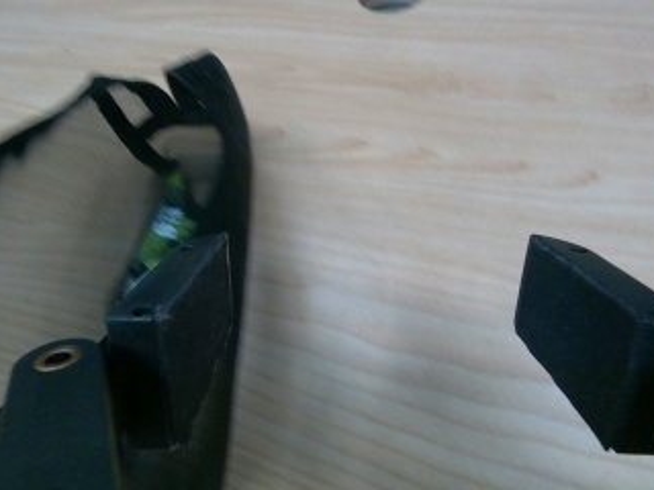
1. camera to pixel (x=495, y=284) distance pls
(Unit: cm) Just the number.
18.9
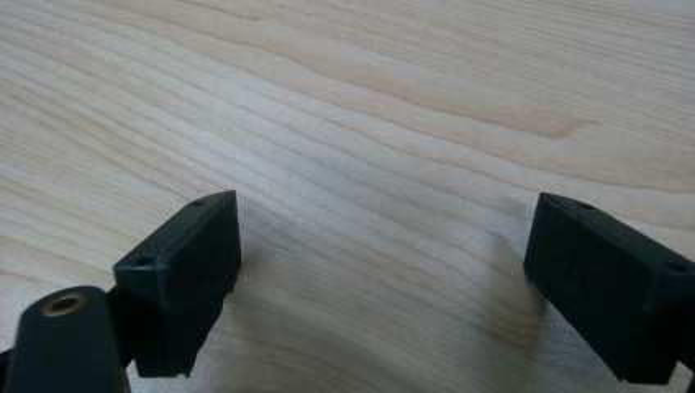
2. camera to pixel (x=625, y=287) distance pls
(Unit: cm) Just the number.
6.2
